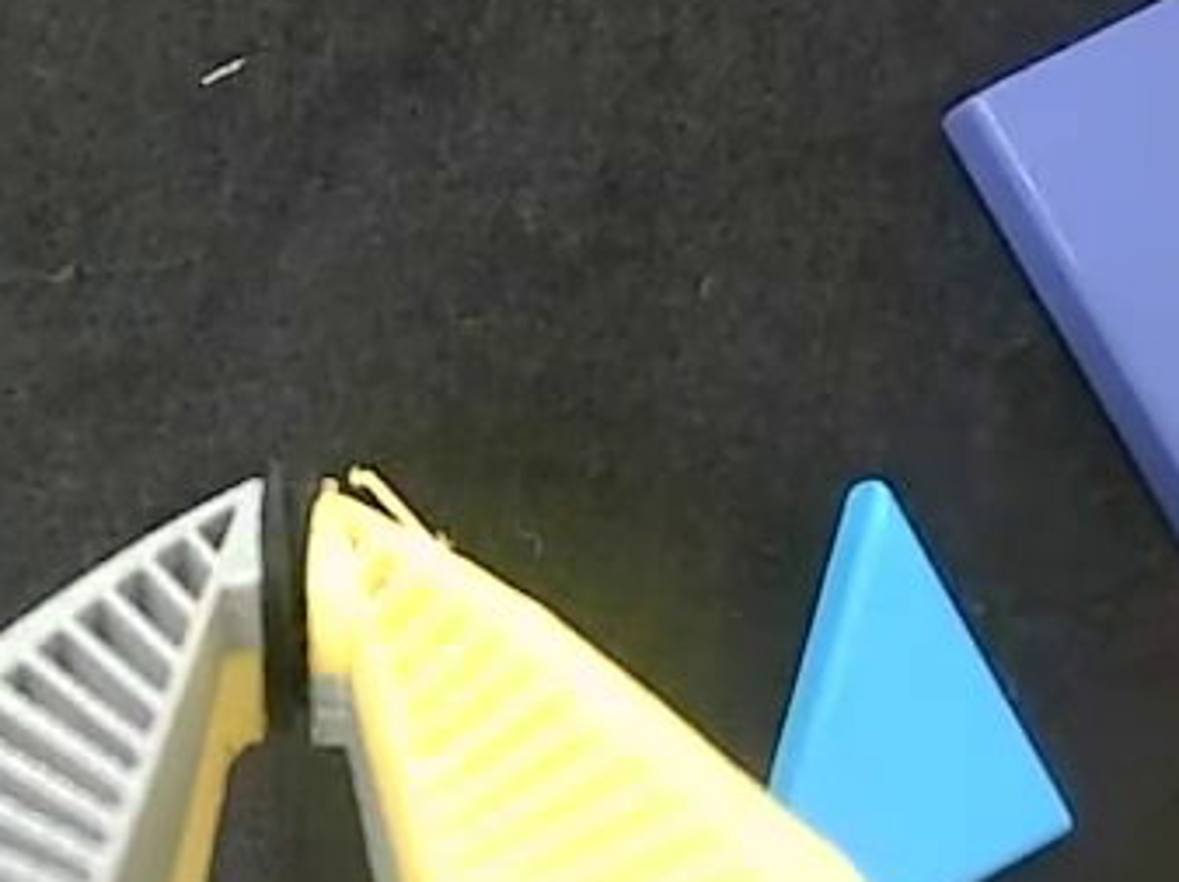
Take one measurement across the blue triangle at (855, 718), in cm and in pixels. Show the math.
Physical span ~ 2.1 cm
Edges: (771, 766), (981, 648)
Span in the image = sqrt((981 - 771)**2 + (766 - 648)**2) = 241 px
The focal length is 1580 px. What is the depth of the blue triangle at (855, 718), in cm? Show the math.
Distance from the camera = focal length * physical span / span in the image = 1580 * 2.1 / 241 = 13.8 cm
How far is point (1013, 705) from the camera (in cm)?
14.8
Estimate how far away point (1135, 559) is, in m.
0.15
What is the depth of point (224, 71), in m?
0.16
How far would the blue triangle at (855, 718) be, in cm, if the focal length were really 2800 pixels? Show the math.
Distance from the camera = focal length * physical span / span in the image = 2800 * 2.1 / 241 = 24.4 cm
